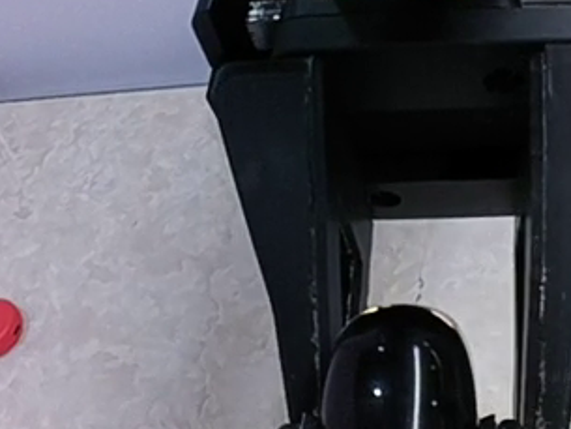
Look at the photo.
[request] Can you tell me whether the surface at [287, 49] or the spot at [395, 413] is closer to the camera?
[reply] spot at [395, 413]
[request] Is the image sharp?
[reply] No, it's somewhat soft.
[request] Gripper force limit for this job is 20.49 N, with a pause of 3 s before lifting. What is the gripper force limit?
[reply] 20.49 N
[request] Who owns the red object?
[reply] Can't tell from the photo.
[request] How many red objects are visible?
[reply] There is one red object.
